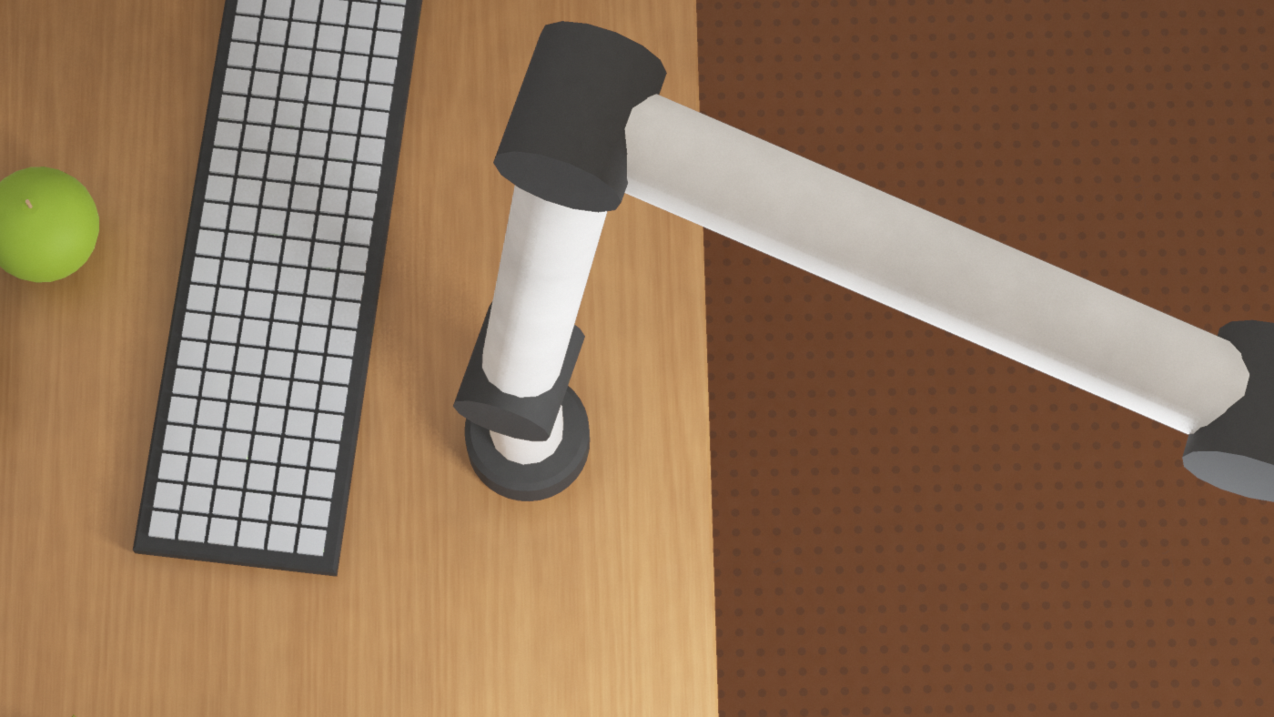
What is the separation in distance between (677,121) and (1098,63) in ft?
5.080

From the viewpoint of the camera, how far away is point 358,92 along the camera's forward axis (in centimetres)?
201.4

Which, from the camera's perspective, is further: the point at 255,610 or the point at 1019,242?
the point at 1019,242

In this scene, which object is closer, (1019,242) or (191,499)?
(191,499)

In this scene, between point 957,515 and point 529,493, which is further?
point 957,515

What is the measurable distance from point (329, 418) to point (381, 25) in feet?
0.894

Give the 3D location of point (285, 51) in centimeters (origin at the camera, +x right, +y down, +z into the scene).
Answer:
(-23.4, -20.4, 202.6)

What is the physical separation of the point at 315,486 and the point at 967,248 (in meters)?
0.680

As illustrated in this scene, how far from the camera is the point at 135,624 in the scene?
1.928 metres

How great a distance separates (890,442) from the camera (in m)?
2.735

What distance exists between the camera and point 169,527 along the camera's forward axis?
6.328 ft

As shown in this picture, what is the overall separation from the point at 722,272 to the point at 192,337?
896 millimetres

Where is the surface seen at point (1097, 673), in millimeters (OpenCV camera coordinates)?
(404, 277, 2674)

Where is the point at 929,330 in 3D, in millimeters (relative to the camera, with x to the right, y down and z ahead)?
(266, -25, 2765)

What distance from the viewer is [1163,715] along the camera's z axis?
266.3 centimetres

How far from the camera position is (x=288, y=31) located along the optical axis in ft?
6.660

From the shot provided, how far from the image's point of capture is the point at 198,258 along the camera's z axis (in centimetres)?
198.1

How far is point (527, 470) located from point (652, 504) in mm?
87

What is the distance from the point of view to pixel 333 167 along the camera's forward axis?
1999 mm

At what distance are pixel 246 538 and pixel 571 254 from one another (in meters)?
0.504

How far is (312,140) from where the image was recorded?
2004mm
